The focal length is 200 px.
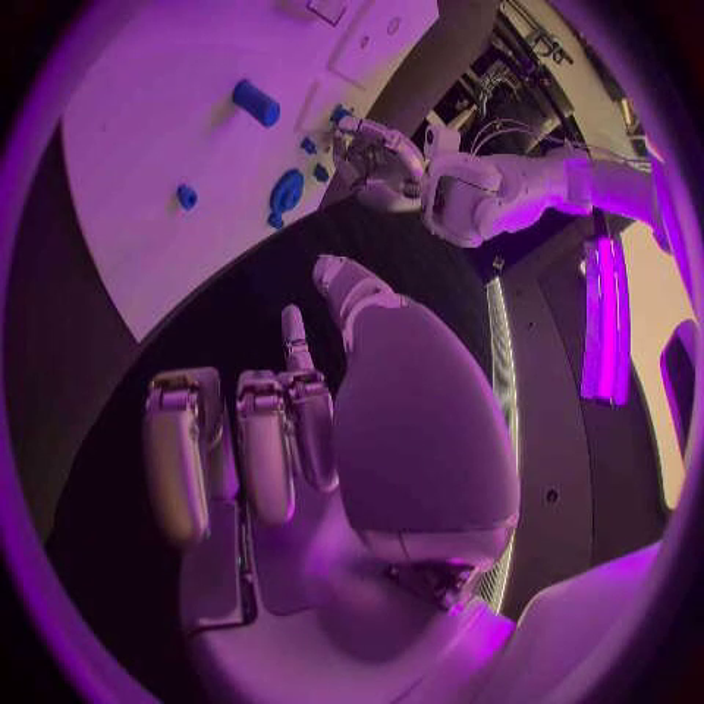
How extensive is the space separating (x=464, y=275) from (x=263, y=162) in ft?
7.113

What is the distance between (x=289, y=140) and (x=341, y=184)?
258mm

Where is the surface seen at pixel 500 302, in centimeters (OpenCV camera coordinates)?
(178.7, -45.4, 186.7)

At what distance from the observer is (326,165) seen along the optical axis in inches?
11.25

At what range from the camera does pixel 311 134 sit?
7.64 inches

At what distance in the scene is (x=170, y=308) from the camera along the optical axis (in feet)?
0.615

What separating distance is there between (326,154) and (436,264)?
146.8 cm

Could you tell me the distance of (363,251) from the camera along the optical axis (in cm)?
97.1

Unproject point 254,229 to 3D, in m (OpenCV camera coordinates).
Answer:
(-0.137, -0.145, 0.253)

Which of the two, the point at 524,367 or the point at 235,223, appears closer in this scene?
the point at 235,223

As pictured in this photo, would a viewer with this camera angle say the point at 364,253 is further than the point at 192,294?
Yes

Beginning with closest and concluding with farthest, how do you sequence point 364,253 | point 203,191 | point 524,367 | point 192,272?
point 203,191
point 192,272
point 364,253
point 524,367

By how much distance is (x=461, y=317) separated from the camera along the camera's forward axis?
146.7 centimetres

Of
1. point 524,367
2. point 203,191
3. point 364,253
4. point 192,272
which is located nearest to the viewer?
point 203,191

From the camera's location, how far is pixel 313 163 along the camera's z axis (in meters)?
0.253

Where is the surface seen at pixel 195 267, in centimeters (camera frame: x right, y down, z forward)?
(-18.1, -8.1, 18.9)

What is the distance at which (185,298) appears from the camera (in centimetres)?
20.6

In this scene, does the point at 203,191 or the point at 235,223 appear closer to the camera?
the point at 203,191

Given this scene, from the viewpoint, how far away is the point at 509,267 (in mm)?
1941

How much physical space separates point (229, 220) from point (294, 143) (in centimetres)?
10.9

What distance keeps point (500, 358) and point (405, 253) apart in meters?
1.257

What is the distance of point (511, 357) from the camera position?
1.461 meters

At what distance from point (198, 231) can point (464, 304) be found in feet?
6.185
